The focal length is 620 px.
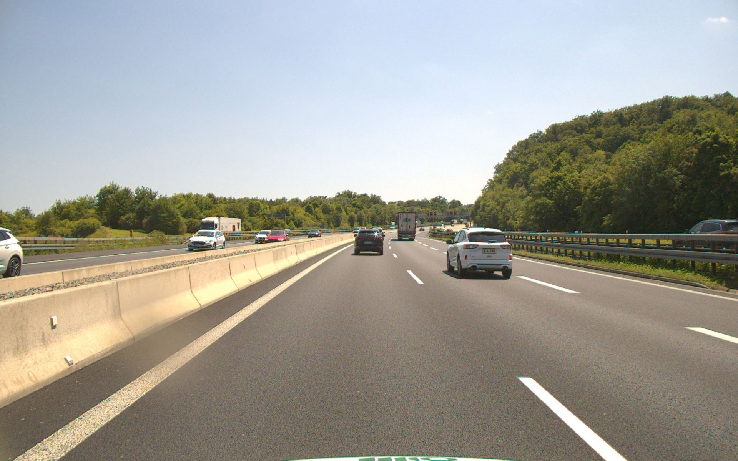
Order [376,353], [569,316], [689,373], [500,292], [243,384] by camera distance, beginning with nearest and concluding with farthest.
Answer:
[243,384], [689,373], [376,353], [569,316], [500,292]

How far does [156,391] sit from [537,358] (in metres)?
4.42

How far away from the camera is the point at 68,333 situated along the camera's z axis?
22.2 ft

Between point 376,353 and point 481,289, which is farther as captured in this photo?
point 481,289

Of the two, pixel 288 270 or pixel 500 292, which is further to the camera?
pixel 288 270

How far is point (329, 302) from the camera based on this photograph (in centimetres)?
1337

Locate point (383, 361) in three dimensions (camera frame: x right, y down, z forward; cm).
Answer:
(9, 150, 725)

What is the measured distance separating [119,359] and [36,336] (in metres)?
1.29

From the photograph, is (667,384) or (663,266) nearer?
(667,384)

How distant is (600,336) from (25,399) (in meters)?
7.39

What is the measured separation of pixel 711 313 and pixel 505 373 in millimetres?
7603

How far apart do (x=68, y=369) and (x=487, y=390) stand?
4267 millimetres

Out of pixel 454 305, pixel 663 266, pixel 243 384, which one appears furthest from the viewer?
pixel 663 266

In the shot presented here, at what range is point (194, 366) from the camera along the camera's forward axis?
692 centimetres

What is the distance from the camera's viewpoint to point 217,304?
500 inches

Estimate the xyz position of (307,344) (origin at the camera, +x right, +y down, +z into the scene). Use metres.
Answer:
(-0.90, 1.51, 8.30)

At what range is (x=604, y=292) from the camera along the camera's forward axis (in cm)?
1639

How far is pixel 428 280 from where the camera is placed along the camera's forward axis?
19444 mm

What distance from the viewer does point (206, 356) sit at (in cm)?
737

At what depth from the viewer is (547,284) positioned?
18754 mm

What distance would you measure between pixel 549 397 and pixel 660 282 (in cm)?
1594

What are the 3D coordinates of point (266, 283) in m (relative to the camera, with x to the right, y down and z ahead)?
(-3.12, 1.55, 17.90)

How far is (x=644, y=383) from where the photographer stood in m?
6.42
